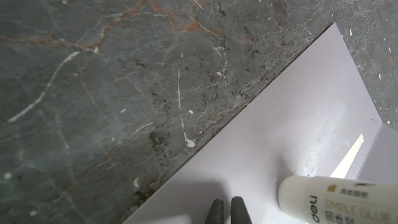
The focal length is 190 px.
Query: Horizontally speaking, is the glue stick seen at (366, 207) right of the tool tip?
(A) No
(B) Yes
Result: B
